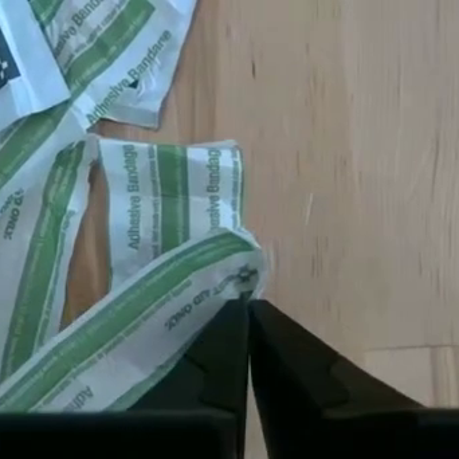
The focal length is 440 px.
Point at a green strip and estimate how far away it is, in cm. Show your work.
Pixel: (171, 153)
Edges: (172, 249), (173, 147)
Span in the image = √((173 − 172)² + (249 − 147)²) = 102 px
Actual span ≈ 2.6 cm
Distance from the camera = focal length × actual span ÷ span in the image = 440 × 2.6 ÷ 102 = 11.2 cm
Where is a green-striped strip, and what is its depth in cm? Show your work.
Pixel: (31, 314)
Edges: (26, 360), (73, 146)
Span in the image = √((73 − 26)² + (360 − 146)²) = 219 px
Actual span ≈ 5.5 cm
Distance from the camera = focal length × actual span ÷ span in the image = 440 × 5.5 ÷ 219 = 11.1 cm
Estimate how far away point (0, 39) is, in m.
0.103
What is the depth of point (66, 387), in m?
0.107
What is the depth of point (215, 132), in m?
0.111
